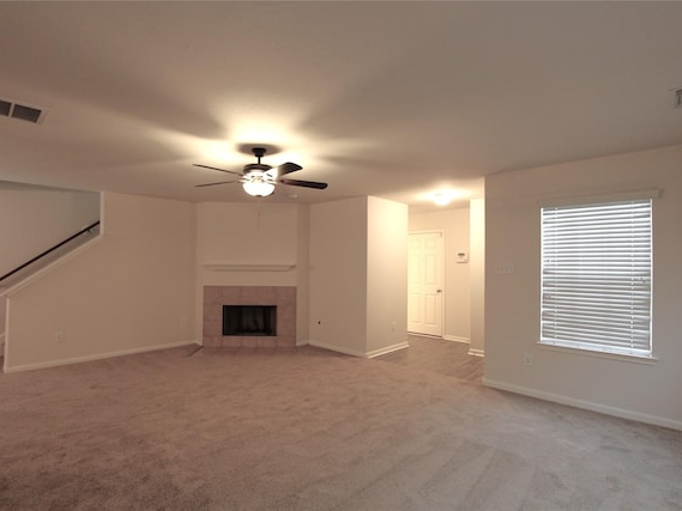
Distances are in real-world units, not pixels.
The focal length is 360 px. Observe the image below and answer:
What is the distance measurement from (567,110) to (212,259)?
5515 millimetres

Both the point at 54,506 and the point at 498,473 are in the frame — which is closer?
the point at 54,506

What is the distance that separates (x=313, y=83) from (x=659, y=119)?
259cm

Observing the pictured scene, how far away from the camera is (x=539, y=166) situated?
13.1 ft

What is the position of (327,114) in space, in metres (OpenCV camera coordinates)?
(-0.09, -1.01, 2.57)

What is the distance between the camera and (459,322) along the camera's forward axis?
22.6ft

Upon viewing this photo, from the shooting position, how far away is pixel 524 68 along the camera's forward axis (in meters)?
2.00

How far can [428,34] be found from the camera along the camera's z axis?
169 cm

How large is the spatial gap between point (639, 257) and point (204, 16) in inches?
161

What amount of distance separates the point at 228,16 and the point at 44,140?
2.61 m

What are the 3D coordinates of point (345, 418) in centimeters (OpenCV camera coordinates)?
(4, 153, 336)

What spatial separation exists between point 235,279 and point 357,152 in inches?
150

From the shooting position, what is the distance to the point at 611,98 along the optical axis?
7.72 ft

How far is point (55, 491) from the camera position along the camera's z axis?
2256 millimetres

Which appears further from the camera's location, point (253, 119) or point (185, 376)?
point (185, 376)

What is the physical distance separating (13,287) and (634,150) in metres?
7.28

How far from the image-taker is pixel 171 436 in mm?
2989

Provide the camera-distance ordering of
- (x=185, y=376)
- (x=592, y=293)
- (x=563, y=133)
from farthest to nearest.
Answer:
1. (x=185, y=376)
2. (x=592, y=293)
3. (x=563, y=133)

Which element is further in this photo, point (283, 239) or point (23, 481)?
point (283, 239)

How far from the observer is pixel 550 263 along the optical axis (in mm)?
3981

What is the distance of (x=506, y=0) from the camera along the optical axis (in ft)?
4.81

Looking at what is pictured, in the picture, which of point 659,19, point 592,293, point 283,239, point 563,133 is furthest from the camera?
point 283,239

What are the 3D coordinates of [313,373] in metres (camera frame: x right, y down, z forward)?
(-0.36, 1.56, 4.72)
